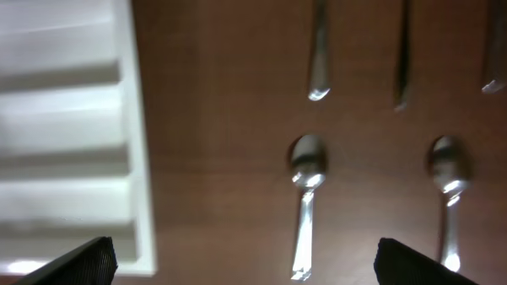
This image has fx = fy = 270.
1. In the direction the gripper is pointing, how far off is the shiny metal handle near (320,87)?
25.4 cm
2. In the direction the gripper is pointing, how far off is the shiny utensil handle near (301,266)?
18.5 cm
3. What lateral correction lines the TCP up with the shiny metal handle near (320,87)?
Right by 9.1 cm
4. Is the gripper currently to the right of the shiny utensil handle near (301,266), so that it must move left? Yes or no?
No
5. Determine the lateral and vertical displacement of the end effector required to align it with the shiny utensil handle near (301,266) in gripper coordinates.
Right by 7.5 cm; down by 20.9 cm
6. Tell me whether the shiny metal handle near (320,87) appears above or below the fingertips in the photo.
Above
